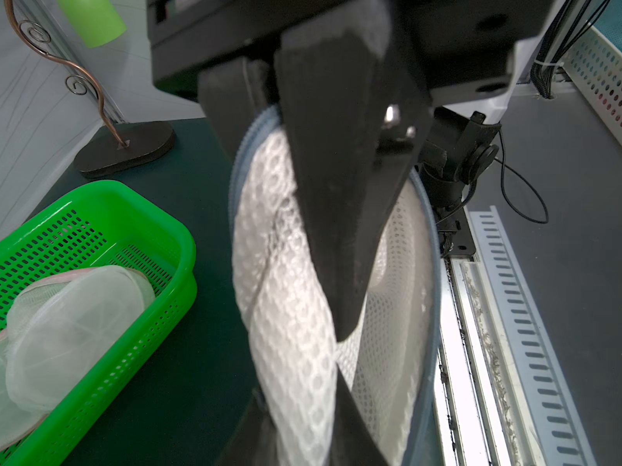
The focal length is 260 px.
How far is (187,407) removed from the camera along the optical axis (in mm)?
299

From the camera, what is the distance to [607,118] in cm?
45.5

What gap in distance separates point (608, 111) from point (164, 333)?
0.76 meters

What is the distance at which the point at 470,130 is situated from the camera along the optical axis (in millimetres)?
284

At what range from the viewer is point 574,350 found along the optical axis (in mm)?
297

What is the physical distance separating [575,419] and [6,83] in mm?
979

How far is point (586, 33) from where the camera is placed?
1.623 feet

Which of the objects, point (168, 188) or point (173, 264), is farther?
point (168, 188)

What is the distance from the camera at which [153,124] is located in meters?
0.60

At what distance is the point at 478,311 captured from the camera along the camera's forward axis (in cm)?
32.7

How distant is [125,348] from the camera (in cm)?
25.4

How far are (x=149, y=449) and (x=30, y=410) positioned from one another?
12.8 cm

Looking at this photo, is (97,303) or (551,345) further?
(97,303)

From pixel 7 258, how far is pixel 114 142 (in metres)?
0.33

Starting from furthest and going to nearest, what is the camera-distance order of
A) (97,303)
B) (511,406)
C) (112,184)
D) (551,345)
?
(112,184) > (97,303) > (551,345) > (511,406)

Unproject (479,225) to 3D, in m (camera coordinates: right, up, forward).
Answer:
(0.243, 0.012, 0.386)

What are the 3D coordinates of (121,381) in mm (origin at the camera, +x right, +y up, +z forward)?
(-215, -157, 293)

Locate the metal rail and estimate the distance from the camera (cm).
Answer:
(455, 323), 32.3 cm
